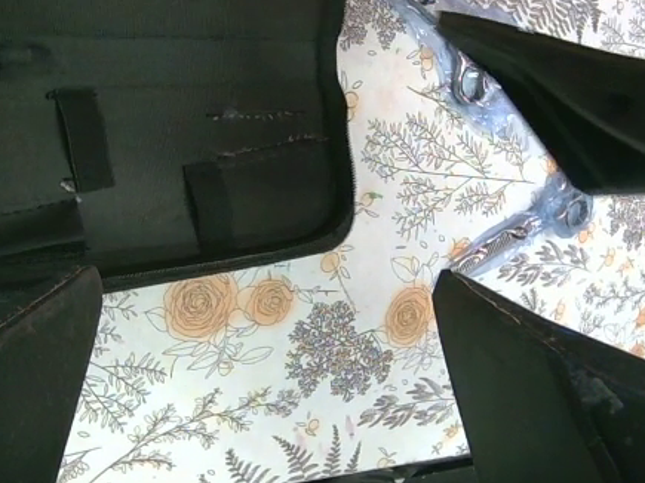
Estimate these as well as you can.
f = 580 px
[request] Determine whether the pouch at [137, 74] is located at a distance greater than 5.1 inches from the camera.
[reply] yes
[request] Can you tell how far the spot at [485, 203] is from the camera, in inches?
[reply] about 15.6 inches
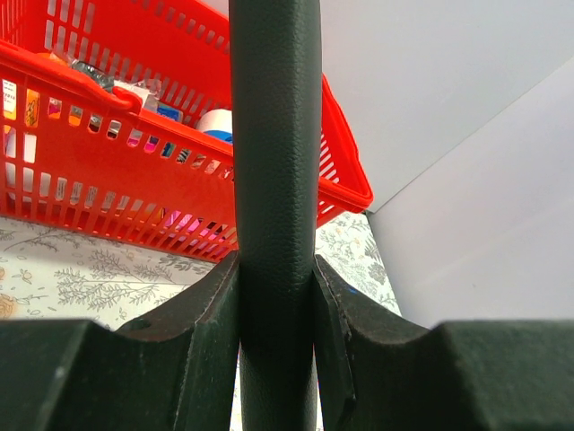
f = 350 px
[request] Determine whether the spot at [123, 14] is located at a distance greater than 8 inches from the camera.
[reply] yes
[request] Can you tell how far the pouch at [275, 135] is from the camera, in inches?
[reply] about 4.4 inches
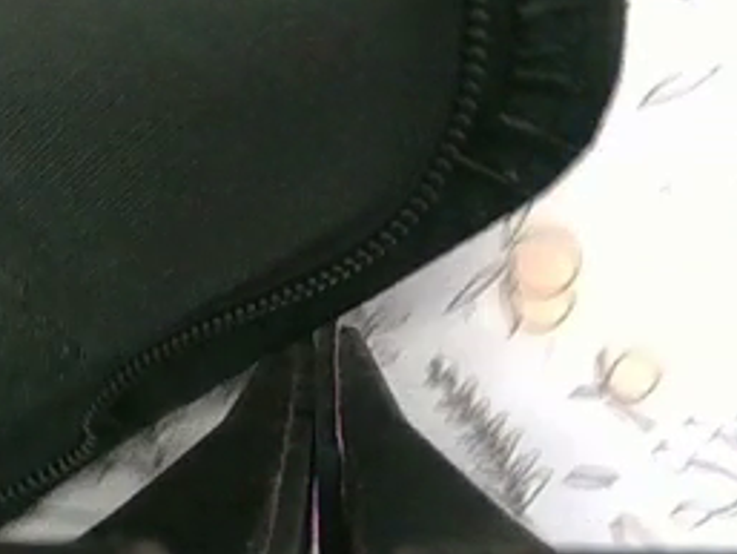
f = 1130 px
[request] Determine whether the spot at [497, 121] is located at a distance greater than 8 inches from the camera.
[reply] no
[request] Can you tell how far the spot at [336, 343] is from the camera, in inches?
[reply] about 5.5 inches
